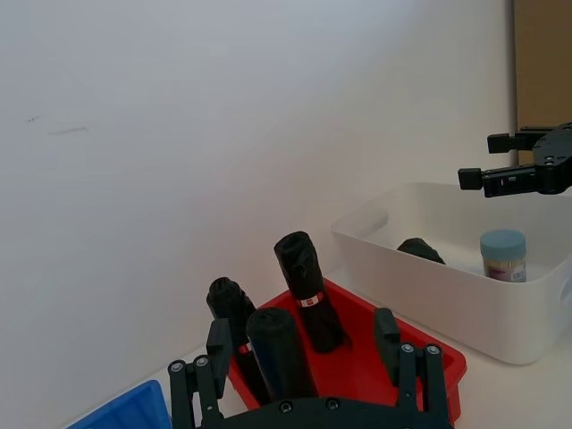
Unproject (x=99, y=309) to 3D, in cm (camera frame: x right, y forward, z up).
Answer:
(-24.7, 46.0, -13.2)

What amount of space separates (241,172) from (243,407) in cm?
31.1

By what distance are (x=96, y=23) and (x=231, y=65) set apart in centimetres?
16.9

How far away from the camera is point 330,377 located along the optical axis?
16.43 inches

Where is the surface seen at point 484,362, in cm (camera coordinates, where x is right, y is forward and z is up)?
(21.2, 37.4, -16.4)

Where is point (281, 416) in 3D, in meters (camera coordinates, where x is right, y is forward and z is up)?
(-0.002, 0.120, -0.071)

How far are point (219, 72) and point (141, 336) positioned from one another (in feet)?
1.26

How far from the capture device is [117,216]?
45.2cm

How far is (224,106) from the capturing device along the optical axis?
0.49 metres

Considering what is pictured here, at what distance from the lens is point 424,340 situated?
0.34m

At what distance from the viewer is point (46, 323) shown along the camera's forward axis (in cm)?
43.2

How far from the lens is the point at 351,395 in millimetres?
386

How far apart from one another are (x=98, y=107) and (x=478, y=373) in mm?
522

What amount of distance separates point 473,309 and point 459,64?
54.3 cm

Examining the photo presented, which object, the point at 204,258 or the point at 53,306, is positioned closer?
the point at 53,306

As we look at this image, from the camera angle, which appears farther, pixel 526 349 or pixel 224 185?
pixel 224 185

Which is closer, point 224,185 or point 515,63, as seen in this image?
point 224,185

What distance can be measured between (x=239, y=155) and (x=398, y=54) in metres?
0.35

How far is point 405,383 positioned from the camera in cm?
14.5

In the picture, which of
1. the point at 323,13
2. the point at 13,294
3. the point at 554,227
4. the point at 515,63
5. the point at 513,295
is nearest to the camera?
the point at 513,295

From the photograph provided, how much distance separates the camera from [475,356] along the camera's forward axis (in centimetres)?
38.5

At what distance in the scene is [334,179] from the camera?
60.6 centimetres

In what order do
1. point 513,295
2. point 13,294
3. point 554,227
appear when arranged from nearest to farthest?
1. point 513,295
2. point 13,294
3. point 554,227
